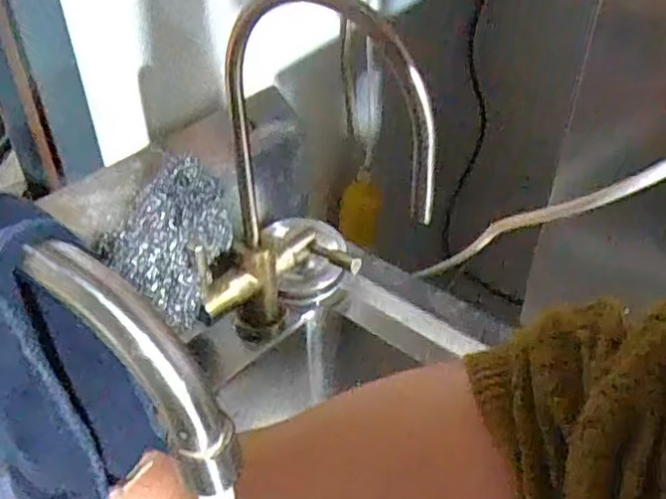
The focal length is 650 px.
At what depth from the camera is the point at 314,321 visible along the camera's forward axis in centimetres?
56.4

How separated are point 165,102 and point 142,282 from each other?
15.3cm

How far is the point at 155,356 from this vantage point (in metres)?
0.193

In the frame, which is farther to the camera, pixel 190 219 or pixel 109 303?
pixel 190 219

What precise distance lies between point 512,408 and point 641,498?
0.053 metres

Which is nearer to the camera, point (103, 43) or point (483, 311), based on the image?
point (103, 43)

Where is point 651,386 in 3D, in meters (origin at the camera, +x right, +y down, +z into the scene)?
(0.105, 0.045, 0.219)

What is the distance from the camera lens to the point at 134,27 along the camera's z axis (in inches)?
18.16

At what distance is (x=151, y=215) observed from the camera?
458 millimetres

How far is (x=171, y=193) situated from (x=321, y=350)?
0.667ft

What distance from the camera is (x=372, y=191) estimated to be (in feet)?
2.363

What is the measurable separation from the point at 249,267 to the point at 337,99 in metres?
0.261

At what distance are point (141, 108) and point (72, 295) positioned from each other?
33.4 cm

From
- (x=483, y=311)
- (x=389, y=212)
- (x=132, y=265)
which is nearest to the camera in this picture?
(x=132, y=265)

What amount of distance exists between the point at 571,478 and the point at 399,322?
315 mm

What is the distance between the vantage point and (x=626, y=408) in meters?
0.219

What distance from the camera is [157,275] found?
17.48 inches

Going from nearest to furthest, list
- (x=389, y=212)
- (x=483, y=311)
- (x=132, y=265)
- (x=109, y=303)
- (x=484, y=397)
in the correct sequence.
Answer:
1. (x=109, y=303)
2. (x=484, y=397)
3. (x=132, y=265)
4. (x=483, y=311)
5. (x=389, y=212)

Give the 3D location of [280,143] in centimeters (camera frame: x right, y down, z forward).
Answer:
(-4.5, -9.2, 56.3)

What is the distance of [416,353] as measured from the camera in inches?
20.96

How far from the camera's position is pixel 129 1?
1.472ft

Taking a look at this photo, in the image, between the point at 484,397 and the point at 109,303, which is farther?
the point at 484,397

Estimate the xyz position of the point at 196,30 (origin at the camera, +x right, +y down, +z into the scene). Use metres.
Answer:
(-0.107, -0.172, 0.503)
